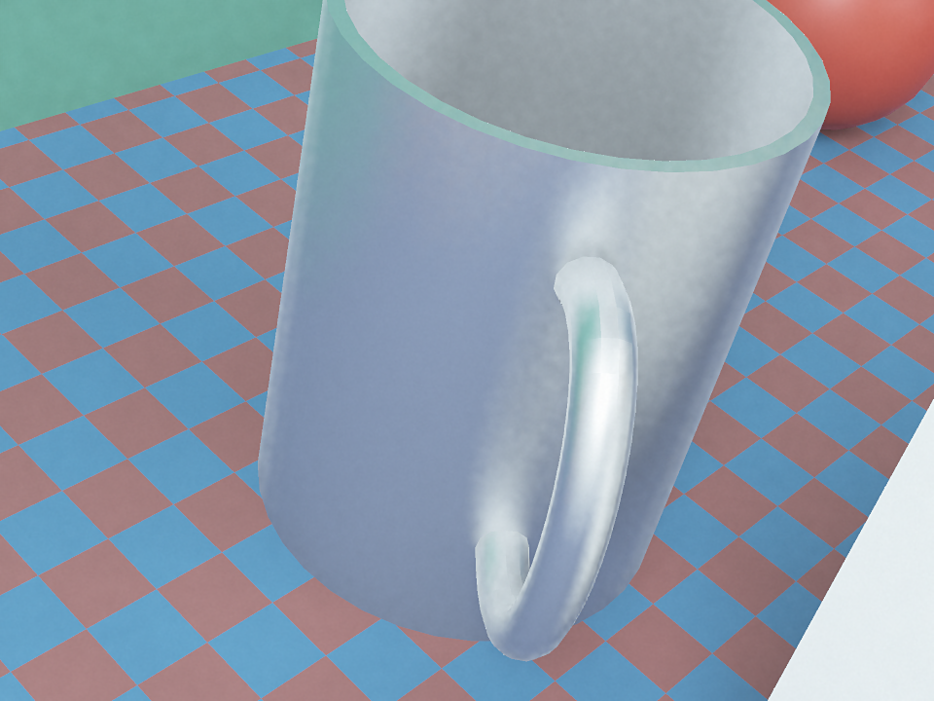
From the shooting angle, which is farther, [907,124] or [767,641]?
[907,124]

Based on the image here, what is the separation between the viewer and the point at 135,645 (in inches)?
10.36

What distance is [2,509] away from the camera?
0.28 m

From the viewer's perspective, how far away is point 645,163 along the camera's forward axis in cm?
21.1

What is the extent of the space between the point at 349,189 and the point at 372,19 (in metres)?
0.05

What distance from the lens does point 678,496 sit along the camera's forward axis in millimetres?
322

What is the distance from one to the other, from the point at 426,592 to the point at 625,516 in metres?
0.04

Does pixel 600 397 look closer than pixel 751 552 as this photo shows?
Yes

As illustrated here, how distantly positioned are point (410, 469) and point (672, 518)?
0.09 metres

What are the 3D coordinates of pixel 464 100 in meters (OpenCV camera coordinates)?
(-0.001, -0.052, 0.295)

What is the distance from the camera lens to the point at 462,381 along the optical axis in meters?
0.24

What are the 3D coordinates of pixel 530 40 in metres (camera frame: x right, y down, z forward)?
(0.013, -0.063, 0.288)

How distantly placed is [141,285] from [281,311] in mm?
81

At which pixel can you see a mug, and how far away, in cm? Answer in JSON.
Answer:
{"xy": [485, 277], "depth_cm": 22.3}

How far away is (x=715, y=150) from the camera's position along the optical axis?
28.0cm

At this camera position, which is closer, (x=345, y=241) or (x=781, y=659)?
(x=345, y=241)

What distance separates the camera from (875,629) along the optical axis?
19.0cm

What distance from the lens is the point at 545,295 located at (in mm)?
224
